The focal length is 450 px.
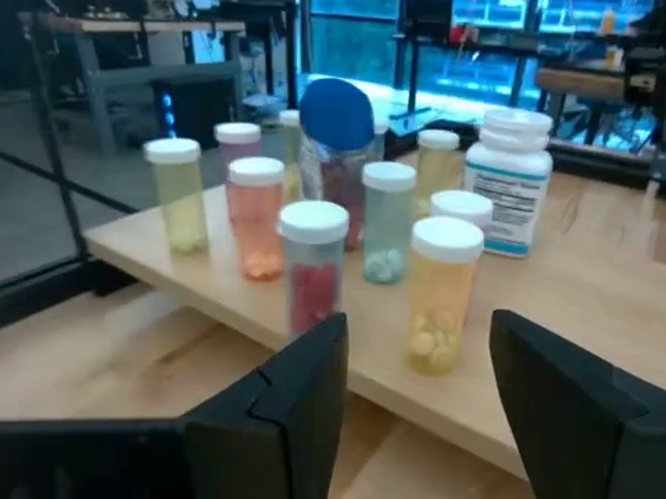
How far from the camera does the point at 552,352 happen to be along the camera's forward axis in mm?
76

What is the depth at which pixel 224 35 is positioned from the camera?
10.874 ft

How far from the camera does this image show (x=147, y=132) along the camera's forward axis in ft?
10.66

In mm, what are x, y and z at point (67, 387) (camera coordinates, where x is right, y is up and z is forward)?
(-134, -70, 241)

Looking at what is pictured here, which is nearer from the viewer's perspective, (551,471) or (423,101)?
(551,471)

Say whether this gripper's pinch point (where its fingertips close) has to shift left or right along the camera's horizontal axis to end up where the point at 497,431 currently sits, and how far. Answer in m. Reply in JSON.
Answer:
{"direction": "right", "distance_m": 0.039}

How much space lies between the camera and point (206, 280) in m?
0.25

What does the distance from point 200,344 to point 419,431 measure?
0.445ft

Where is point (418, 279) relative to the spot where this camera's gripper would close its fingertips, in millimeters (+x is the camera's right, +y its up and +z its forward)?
(12, 9, 63)

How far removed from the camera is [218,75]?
3159 mm

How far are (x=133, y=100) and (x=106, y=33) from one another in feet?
1.46

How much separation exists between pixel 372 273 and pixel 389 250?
0.055ft

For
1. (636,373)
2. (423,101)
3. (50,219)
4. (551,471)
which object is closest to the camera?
(551,471)

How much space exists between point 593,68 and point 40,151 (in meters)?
3.38

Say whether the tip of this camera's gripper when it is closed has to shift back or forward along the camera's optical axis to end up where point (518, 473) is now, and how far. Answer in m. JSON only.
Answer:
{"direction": "forward", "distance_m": 0.045}

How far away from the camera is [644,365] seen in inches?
7.34

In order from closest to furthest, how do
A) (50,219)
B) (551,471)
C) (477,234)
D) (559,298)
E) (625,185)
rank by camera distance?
(551,471) < (477,234) < (559,298) < (625,185) < (50,219)

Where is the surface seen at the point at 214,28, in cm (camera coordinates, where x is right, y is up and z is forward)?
(-79.2, 149.8, 313.0)

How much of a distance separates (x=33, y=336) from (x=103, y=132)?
9.990 ft

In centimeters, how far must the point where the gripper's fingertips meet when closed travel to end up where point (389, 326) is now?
10.7

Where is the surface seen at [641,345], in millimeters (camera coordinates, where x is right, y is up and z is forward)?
(146, -46, 198)

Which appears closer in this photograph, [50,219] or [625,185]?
[625,185]

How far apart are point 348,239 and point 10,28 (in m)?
4.60

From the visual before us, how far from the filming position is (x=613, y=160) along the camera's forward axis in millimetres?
568

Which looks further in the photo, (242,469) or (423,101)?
(423,101)

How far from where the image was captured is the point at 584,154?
590mm

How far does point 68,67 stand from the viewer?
9.642 ft
